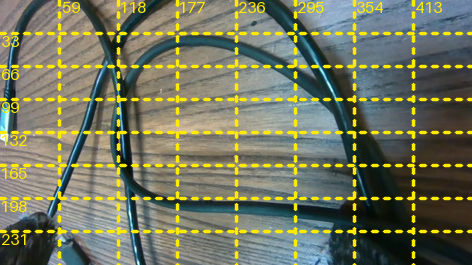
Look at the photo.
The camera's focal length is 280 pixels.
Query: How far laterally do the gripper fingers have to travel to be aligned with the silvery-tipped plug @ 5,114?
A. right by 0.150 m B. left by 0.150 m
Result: B
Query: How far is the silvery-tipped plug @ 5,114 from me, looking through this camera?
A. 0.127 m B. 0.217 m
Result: B
